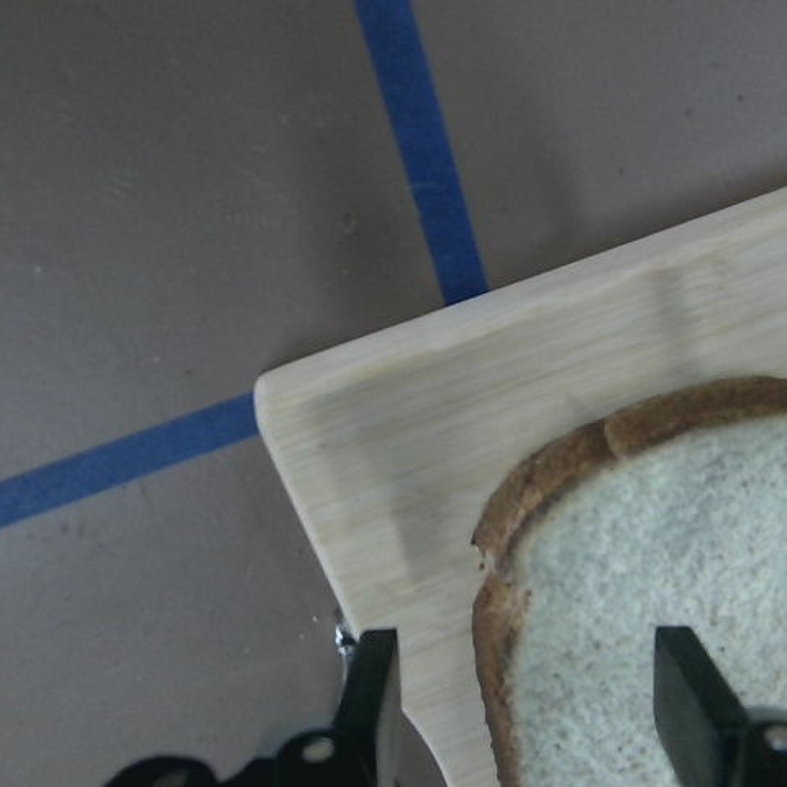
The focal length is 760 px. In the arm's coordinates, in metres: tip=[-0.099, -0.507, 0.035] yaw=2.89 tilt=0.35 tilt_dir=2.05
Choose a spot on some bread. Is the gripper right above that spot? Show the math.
Bread: pixel (707, 509)
Going straight down, the gripper lands at: (511, 638)
Gap right in the picture ≈ 0.046 m
Gap up in the picture ≈ 0.025 m
Picture right, in the arm's axes = (cos(yaw), sin(yaw)) = (cos(2.89), sin(2.89)) = (-0.969, 0.249)
Picture up, in the arm's axes = (-sin(yaw), cos(yaw)) = (-0.249, -0.969)
Move = gap right × picture right + gap up × picture up = 0.046 × (-0.969, 0.249) + 0.025 × (-0.249, -0.969) = (-0.051, -0.013) m
New position = tip + move = (-0.099, -0.507) + (-0.051, -0.013) = (-0.150, -0.520) m
Distance to move = √((-0.051)² + (-0.013)²) = 0.053 m
Lined up (within 0.02 m)? 0.053 ≥ 0.02, so no
